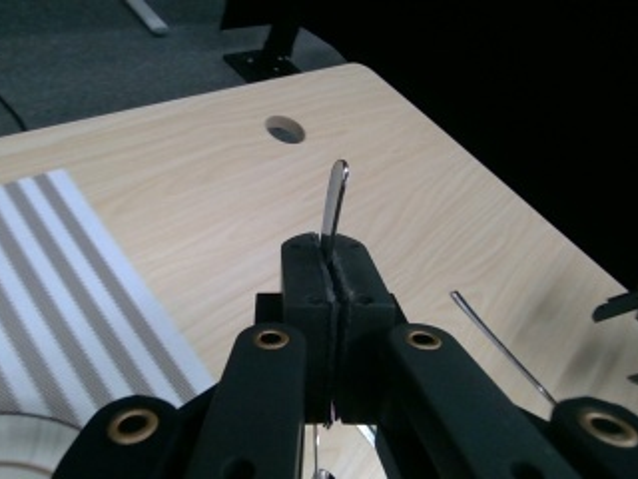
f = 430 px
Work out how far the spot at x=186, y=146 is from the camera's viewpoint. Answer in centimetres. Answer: Roughly 42.7 centimetres
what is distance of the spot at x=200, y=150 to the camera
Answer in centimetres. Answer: Roughly 43.1 centimetres
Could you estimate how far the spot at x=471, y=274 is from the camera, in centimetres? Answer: Roughly 47.9 centimetres
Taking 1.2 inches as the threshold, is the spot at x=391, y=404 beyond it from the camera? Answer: Yes
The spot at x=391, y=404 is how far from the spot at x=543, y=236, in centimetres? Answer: Roughly 57.3 centimetres
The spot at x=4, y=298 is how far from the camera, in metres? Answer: Roughly 0.273 metres
